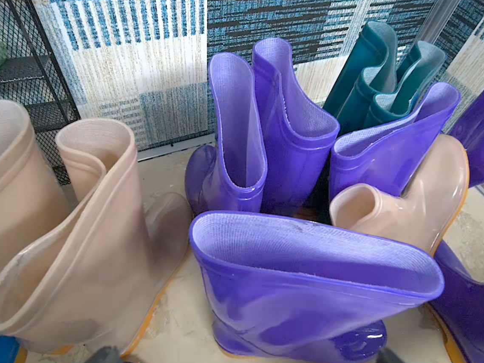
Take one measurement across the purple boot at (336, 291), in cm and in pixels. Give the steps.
Physical size ≈ 14.7 cm
Opposite edges: (201, 274), (422, 303)
Size in the image = √((422 − 201)² + (303 − 274)²) = 223 px
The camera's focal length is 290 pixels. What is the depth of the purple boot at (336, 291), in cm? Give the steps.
Depth = focal length × physical size / size in the image = 290 × 14.7 / 223 = 19.1 cm
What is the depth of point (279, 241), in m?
0.198
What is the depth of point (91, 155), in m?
0.212
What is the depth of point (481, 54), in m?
0.634
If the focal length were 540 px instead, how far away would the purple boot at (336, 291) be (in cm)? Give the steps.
Depth = focal length × physical size / size in the image = 540 × 14.7 / 223 = 35.6 cm
